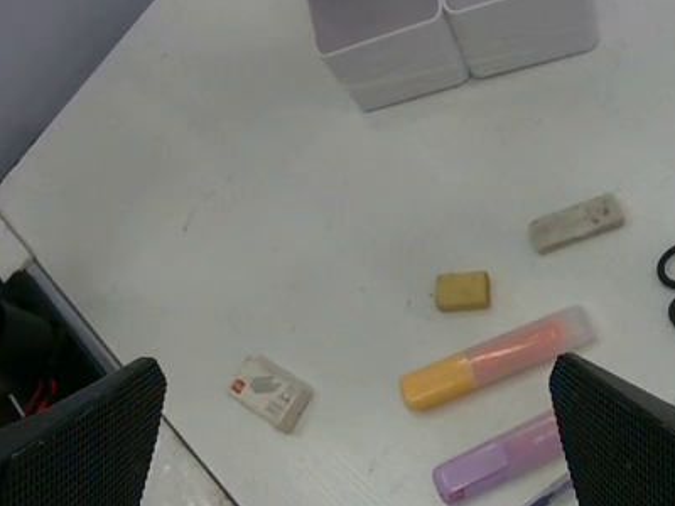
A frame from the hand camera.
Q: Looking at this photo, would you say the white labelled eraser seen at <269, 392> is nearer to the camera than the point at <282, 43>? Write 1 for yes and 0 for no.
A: 1
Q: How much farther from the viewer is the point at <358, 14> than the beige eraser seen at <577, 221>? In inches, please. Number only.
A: 3.1
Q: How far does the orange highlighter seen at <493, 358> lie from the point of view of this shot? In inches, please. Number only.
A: 15.1
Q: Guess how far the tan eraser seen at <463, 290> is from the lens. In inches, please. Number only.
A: 16.2
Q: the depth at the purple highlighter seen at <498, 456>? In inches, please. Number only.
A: 14.1
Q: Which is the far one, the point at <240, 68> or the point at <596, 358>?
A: point at <240, 68>
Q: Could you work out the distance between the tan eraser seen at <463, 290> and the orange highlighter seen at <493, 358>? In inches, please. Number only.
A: 1.9
